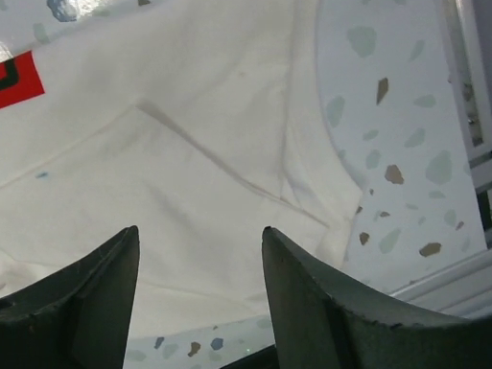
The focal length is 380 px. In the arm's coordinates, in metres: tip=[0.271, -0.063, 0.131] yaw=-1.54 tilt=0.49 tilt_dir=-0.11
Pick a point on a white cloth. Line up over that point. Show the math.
White cloth: at (164, 129)
Where the gripper would land: (188, 147)
Gap right in the image ≈ -0.016 m
Gap up in the image ≈ 0.012 m
Image right, in the arm's axes = (cos(yaw), sin(yaw)) = (cos(-1.54), sin(-1.54)) = (0.031, -1.000)
Image up, in the arm's axes = (-sin(yaw), cos(yaw)) = (1.000, 0.031)
Move = gap right · image right + gap up · image up = -0.016 · (0.031, -1.000) + 0.012 · (1.000, 0.031) = (0.012, 0.016) m
New position = tip + move = (0.271, -0.063) + (0.012, 0.016) = (0.283, -0.047) m
Distance to move = √(0.012² + 0.016²) = 0.02000 m
Lined up to begin with (within 0.02 m)? 0.02000 ≥ 0.02, so no
